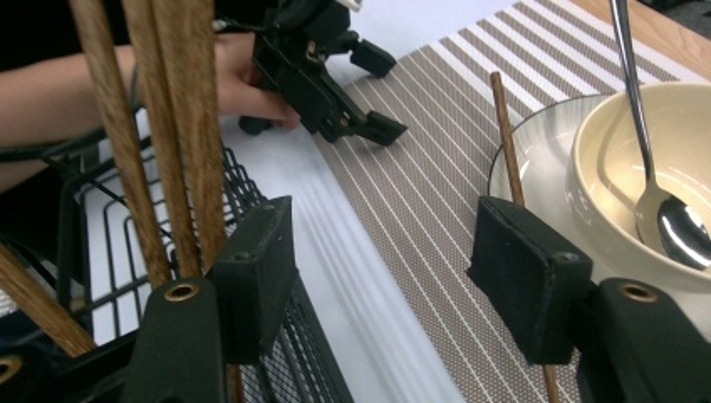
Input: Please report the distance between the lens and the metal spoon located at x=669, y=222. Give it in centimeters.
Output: 20.0 cm.
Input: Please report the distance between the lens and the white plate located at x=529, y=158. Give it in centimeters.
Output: 27.1 cm.
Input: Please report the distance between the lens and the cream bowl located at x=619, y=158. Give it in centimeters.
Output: 24.3 cm.
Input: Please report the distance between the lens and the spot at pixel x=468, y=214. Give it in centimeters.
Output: 27.1 cm.
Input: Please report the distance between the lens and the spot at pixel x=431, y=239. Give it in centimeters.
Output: 26.6 cm.
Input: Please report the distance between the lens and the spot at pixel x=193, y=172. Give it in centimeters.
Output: 9.9 cm.
